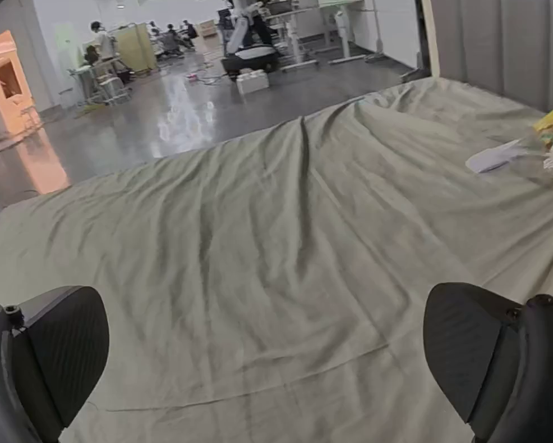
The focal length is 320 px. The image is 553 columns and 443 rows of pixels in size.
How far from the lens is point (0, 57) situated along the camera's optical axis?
454.5 centimetres

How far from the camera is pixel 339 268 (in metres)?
0.47

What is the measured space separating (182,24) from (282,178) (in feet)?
23.01

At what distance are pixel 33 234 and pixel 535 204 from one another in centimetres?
114.0

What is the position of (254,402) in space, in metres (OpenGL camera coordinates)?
(-0.023, -0.208, -0.333)

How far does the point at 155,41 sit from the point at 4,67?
3.67 meters

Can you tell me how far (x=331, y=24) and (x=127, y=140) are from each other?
383.9 cm

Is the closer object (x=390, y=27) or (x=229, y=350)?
(x=229, y=350)

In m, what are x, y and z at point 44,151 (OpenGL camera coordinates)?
(-3.262, 0.796, -3.634)

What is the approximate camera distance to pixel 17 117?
5.23 metres

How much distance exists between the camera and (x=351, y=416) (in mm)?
299

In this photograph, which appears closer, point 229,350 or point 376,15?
point 229,350

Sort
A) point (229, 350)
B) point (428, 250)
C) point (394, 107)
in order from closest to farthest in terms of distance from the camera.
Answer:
point (229, 350) < point (428, 250) < point (394, 107)

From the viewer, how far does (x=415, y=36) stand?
2188 millimetres

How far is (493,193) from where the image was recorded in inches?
18.93

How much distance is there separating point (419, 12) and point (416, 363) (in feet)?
8.80

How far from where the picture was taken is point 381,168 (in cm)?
63.7

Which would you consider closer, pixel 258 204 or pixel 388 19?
pixel 258 204

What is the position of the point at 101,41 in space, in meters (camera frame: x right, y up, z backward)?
(-3.471, 3.309, -4.865)

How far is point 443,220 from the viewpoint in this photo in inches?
18.78

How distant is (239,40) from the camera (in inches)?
139.99

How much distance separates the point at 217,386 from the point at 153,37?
735.6cm

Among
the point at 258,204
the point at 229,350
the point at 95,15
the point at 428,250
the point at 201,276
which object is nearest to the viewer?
the point at 229,350
